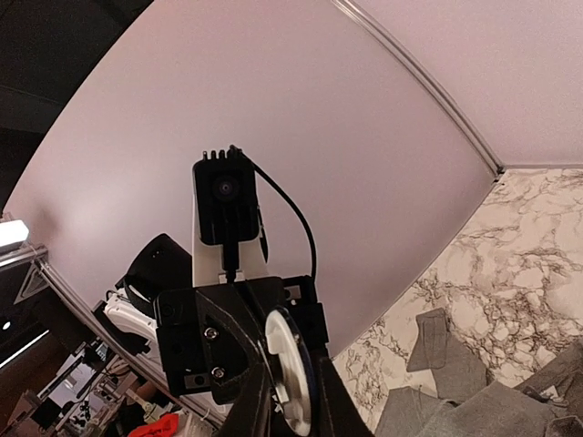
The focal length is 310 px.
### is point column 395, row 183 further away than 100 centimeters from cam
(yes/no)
no

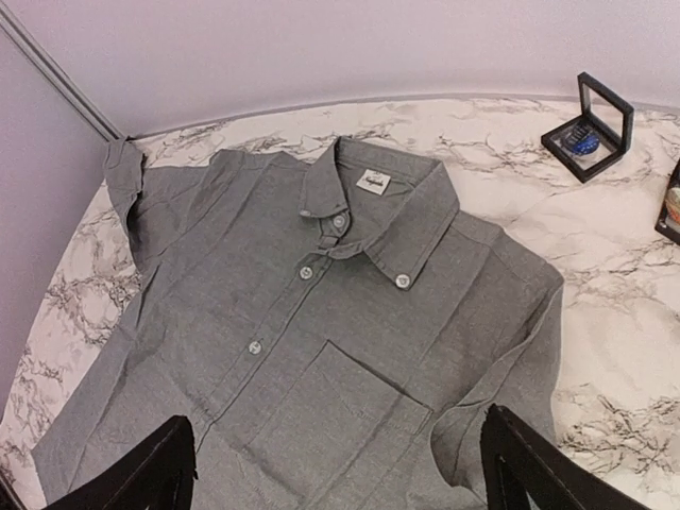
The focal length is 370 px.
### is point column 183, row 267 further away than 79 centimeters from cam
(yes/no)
no

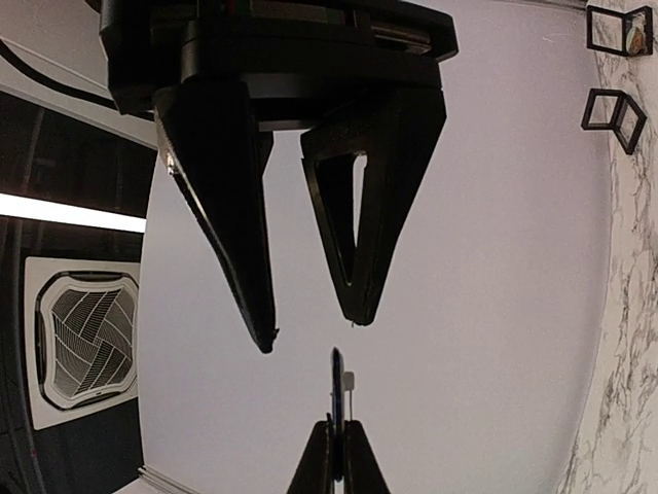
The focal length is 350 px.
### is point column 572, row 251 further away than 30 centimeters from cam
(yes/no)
yes

